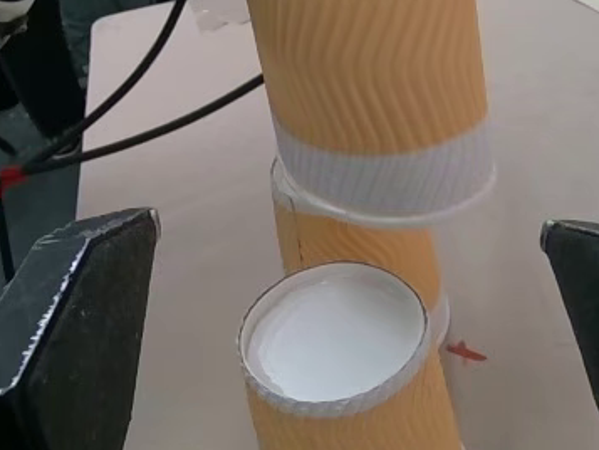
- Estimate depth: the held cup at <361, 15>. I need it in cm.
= 14.4
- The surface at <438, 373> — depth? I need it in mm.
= 184
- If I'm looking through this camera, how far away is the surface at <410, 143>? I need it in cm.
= 16.5
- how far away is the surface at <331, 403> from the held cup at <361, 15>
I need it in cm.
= 9.0
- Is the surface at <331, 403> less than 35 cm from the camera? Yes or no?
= Yes.
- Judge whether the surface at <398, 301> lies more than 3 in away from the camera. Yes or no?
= Yes.
